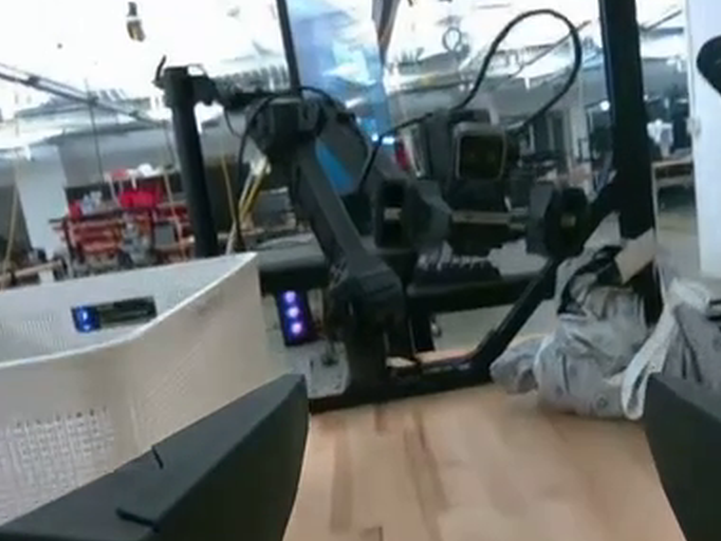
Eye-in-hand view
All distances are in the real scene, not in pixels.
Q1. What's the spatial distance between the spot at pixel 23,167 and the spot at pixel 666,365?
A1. 500.3 centimeters

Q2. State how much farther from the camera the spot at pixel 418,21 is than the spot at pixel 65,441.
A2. 456.7 centimeters

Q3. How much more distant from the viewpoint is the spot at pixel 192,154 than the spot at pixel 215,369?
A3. 85.7 centimeters

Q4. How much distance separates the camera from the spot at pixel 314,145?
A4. 80.3 centimeters

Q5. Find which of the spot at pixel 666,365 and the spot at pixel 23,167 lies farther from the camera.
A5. The spot at pixel 23,167

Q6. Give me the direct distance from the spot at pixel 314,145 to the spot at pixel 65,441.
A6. 58.8 centimeters

